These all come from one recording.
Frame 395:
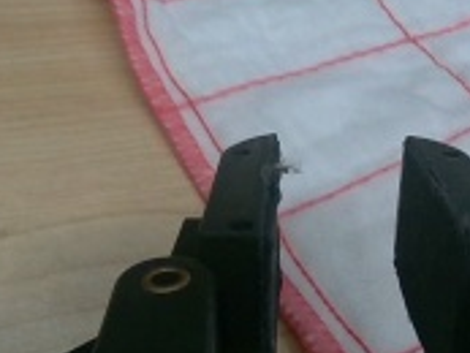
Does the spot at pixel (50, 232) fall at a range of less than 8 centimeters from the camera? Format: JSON {"estimate": false}
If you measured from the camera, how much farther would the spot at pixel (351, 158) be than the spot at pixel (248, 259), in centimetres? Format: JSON {"estimate_cm": 9.9}
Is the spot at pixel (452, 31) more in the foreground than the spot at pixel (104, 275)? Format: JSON {"estimate": false}
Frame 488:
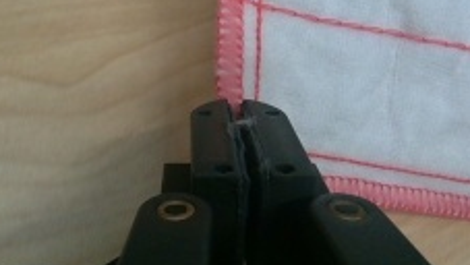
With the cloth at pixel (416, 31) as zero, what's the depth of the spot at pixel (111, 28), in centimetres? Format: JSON {"estimate_cm": -2.8}
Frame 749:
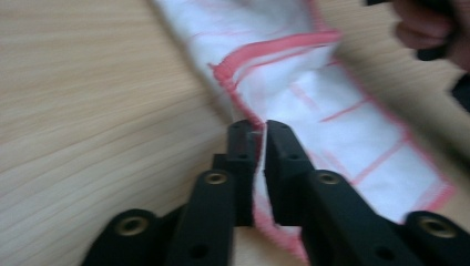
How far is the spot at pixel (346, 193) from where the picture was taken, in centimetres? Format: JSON {"estimate_cm": 6.4}
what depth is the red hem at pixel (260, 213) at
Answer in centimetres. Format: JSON {"estimate_cm": 11.5}
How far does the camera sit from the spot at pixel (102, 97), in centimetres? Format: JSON {"estimate_cm": 13.9}
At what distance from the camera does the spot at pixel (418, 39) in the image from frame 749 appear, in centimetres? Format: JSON {"estimate_cm": 18.1}
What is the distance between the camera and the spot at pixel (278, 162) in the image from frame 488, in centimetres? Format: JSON {"estimate_cm": 8.2}
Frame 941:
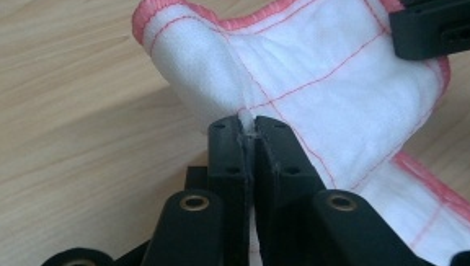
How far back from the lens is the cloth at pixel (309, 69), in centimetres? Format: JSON {"estimate_cm": 14.9}
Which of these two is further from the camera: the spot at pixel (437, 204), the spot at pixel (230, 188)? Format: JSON {"estimate": "spot at pixel (437, 204)"}
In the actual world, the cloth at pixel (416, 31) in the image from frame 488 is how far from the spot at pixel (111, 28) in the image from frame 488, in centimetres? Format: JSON {"estimate_cm": 10.9}
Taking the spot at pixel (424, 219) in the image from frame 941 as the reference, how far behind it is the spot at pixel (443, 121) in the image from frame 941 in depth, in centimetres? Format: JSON {"estimate_cm": 5.6}
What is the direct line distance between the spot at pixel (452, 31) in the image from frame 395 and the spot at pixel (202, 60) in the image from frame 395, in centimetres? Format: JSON {"estimate_cm": 9.4}
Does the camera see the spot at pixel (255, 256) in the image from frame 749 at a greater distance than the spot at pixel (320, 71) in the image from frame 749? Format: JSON {"estimate": false}
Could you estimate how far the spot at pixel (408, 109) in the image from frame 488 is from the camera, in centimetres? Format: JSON {"estimate_cm": 14.8}
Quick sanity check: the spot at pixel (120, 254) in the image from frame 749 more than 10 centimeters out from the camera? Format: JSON {"estimate": false}
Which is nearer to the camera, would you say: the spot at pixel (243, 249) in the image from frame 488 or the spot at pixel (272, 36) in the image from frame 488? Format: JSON {"estimate": "spot at pixel (243, 249) in the image from frame 488"}
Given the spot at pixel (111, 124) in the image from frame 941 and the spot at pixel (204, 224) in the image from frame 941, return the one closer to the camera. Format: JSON {"estimate": "spot at pixel (204, 224) in the image from frame 941"}
